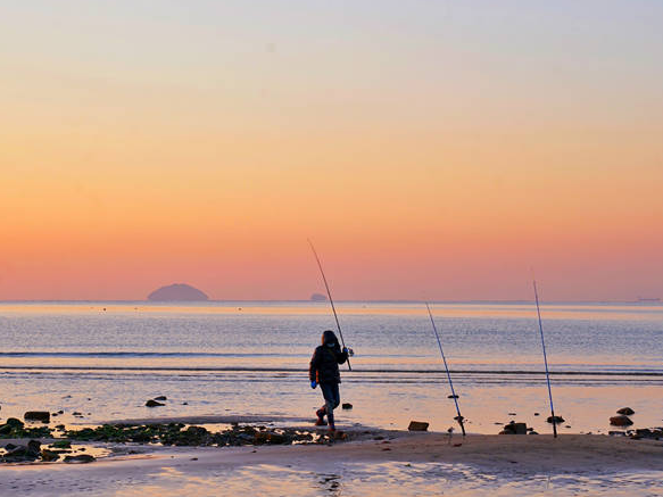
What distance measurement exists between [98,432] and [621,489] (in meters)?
11.4

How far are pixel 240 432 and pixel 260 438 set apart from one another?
59.7 inches

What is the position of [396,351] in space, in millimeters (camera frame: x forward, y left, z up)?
(52642, -4273, -6828)

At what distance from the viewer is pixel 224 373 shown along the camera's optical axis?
3683 cm

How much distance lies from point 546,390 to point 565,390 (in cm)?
130

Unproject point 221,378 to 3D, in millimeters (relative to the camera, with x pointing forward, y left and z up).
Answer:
(34571, 4769, -5609)

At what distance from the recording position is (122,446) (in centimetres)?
1634

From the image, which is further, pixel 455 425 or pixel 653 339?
pixel 653 339

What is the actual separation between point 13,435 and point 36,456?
12.7 ft

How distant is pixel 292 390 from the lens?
96.0 ft

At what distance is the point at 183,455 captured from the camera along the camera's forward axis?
48.8ft

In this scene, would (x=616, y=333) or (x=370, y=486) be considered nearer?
(x=370, y=486)

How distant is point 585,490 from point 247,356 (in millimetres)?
38480

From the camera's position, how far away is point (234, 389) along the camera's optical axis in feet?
97.4

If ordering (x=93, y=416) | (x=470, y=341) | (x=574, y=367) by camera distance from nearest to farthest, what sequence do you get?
(x=93, y=416) < (x=574, y=367) < (x=470, y=341)

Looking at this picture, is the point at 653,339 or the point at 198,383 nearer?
the point at 198,383

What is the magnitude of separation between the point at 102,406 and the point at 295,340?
44.8 meters

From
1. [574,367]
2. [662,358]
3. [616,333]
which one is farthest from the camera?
[616,333]

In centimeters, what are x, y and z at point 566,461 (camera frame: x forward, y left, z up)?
(1318, -387, -349)

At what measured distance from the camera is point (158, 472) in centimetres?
1232

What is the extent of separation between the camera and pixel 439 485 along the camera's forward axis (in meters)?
11.3

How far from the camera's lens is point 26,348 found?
2211 inches

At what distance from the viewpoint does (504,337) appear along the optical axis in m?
71.2
